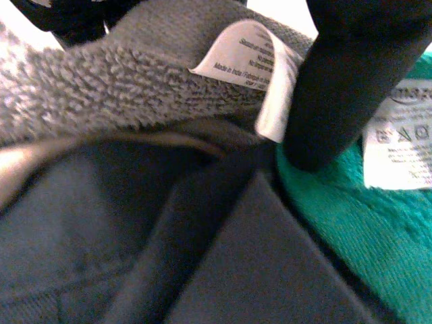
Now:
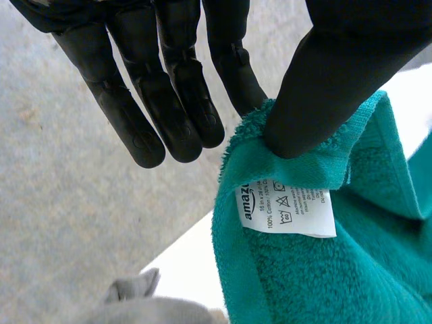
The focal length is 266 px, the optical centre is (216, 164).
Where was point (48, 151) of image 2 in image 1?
out of view
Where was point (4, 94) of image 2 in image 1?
out of view
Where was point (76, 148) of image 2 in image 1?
out of view
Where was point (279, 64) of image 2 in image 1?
out of view
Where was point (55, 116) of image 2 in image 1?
out of view
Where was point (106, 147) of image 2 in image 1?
out of view
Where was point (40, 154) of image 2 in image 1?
out of view
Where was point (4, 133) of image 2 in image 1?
out of view
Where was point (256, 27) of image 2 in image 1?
out of view
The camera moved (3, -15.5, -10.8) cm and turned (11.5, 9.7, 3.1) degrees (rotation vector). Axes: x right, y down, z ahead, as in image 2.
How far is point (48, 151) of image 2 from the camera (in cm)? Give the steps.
In image 1: out of view, so can't triangulate
Depth ≈ 51.1 cm
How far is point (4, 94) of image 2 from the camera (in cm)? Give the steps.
In image 1: out of view, so can't triangulate
Depth ≈ 47.1 cm
